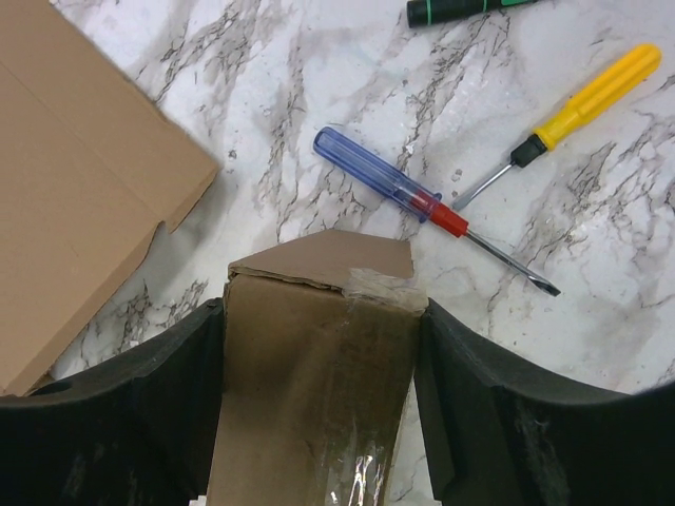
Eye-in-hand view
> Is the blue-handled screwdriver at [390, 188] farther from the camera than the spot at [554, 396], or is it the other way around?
blue-handled screwdriver at [390, 188]
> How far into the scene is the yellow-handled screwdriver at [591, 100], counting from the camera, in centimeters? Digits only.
25.2
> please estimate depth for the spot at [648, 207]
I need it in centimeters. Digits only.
26.6
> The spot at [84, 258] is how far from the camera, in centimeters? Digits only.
31.6
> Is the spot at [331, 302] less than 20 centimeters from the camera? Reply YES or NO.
YES
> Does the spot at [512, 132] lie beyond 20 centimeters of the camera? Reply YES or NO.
YES
